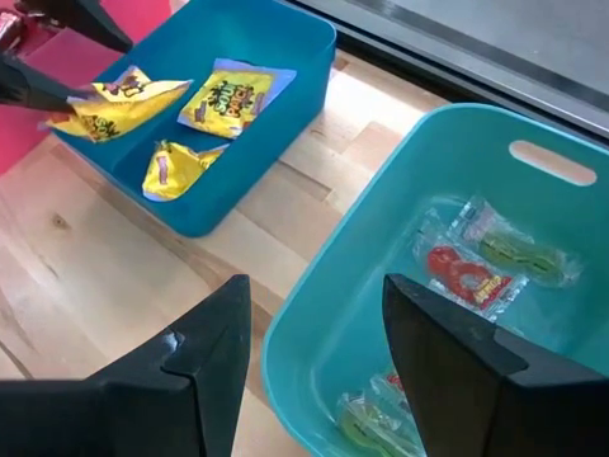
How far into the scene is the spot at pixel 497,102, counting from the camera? 319mm.
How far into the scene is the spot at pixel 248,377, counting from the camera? 253mm.
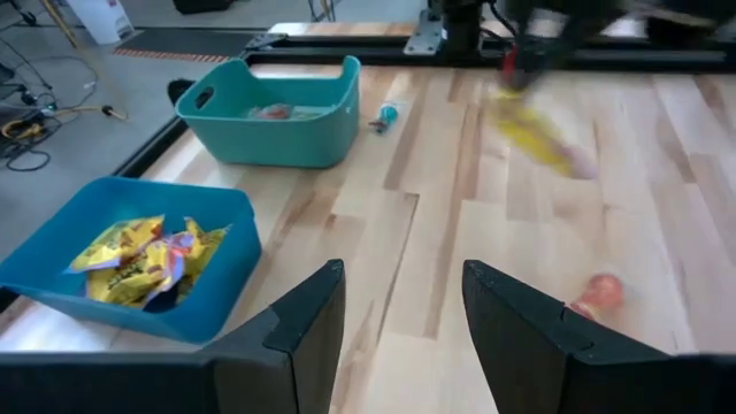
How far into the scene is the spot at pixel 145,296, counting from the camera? 330mm.
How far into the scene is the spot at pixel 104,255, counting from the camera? 324mm.
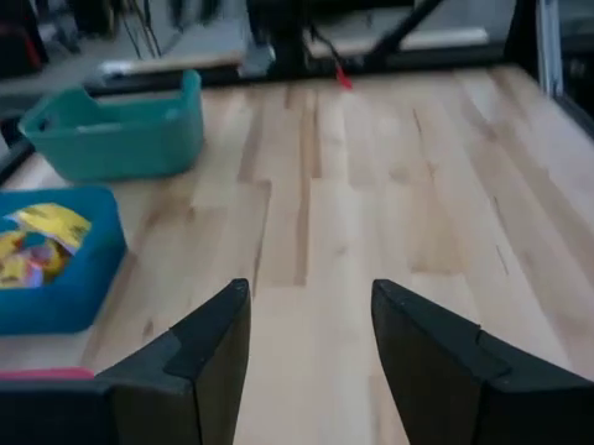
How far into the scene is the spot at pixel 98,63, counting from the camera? 3441mm.
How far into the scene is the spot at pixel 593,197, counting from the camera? 396mm.
